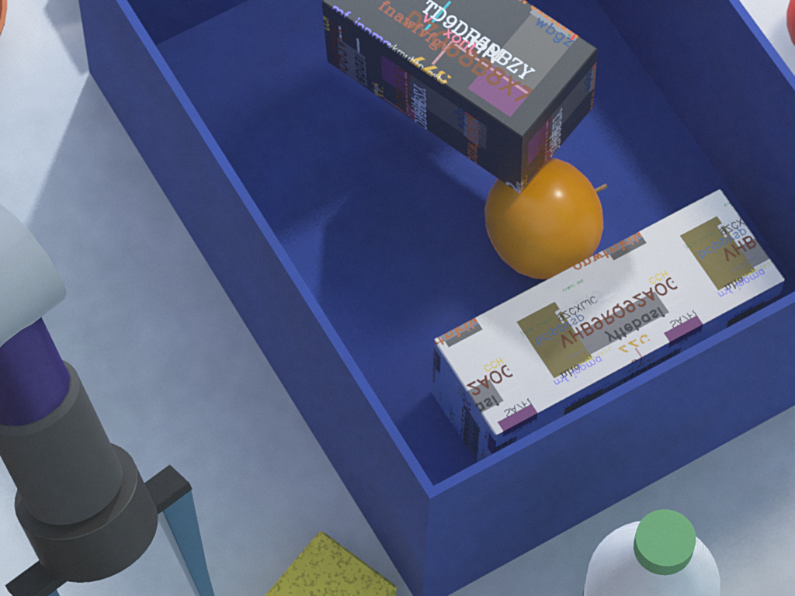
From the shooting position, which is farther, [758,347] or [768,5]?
[768,5]

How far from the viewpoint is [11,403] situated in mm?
1392

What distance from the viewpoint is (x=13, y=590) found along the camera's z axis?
147.7cm

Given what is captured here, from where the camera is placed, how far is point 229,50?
1.851m

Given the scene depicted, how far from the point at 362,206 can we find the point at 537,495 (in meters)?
0.252

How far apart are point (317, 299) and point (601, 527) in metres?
0.216

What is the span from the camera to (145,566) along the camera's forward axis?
67.29 inches

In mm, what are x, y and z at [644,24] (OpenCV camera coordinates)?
(148, -164, 1814)

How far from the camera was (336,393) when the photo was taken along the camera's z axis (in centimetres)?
163.3

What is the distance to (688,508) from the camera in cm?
173.0

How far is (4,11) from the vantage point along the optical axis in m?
1.831

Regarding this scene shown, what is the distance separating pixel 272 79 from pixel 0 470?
29.8cm

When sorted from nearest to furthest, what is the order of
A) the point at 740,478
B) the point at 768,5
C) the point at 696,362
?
1. the point at 696,362
2. the point at 740,478
3. the point at 768,5

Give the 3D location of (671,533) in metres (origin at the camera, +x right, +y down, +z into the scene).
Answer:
(0.135, 0.116, 1.494)

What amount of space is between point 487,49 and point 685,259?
0.542ft

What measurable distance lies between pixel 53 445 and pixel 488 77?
0.394 meters

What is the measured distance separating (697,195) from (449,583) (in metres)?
0.296

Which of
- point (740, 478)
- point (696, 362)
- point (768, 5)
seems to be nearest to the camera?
point (696, 362)

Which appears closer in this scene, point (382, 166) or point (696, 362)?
point (696, 362)

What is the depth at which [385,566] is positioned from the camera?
67.39 inches

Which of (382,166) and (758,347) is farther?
(382,166)

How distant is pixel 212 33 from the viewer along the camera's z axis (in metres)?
1.855

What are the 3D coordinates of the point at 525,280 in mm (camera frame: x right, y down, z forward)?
(76, -10, 1787)
